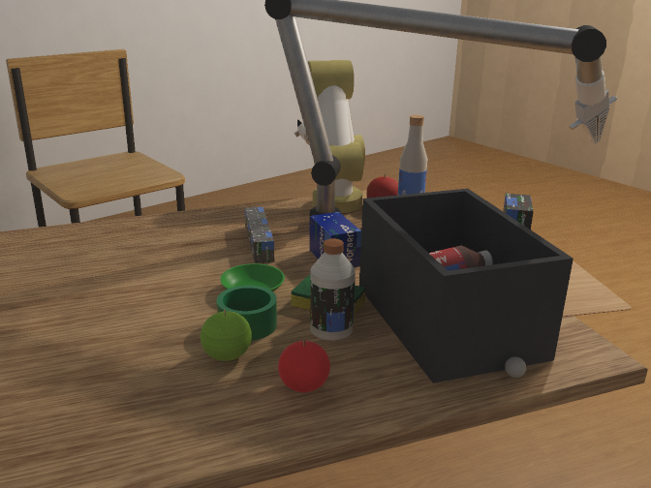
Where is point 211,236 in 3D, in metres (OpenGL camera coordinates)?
(-0.239, 0.015, -1.398)

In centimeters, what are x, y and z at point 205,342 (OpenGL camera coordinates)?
(-17.2, -14.1, -95.7)

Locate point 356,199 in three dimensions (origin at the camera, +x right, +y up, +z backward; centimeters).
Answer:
(7.2, 10.1, -152.8)

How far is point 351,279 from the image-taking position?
1.013 meters

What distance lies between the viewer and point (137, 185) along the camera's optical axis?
89.35 inches

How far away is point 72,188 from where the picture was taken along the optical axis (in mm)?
2232

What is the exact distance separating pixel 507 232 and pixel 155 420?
59.9cm

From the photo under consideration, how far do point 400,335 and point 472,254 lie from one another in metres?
0.169

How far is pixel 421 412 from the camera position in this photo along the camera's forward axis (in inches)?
34.78

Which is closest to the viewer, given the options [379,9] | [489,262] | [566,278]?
[566,278]

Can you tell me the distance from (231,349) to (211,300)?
0.701ft

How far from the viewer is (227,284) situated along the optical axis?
117.7cm

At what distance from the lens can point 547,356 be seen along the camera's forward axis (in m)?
0.991

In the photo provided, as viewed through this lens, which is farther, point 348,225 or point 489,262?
point 348,225

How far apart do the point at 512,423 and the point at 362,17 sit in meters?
1.219

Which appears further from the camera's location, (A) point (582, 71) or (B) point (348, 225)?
(B) point (348, 225)

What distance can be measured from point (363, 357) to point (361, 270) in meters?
0.217

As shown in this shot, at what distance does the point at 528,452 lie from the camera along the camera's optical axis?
1768 mm

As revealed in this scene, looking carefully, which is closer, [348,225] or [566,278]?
[566,278]

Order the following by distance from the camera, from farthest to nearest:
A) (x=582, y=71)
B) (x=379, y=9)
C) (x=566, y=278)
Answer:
(x=379, y=9) > (x=582, y=71) > (x=566, y=278)

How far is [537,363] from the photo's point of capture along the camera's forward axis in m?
0.989

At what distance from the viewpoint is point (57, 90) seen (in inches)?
93.18

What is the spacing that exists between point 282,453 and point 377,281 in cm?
38.2
